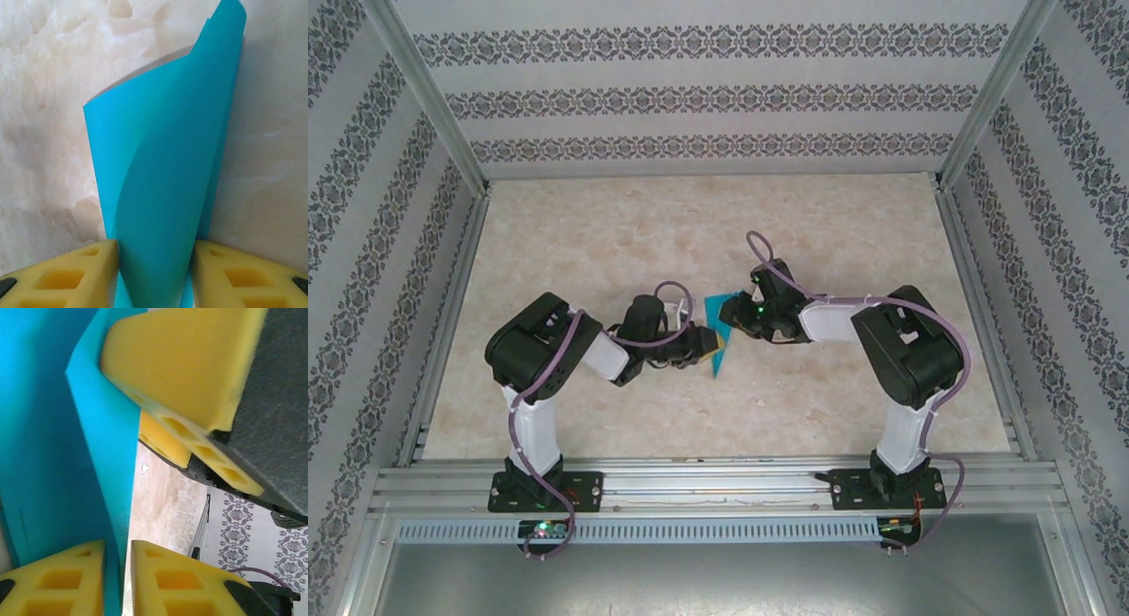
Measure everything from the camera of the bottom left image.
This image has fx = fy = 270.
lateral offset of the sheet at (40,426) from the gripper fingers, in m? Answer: 0.023 left
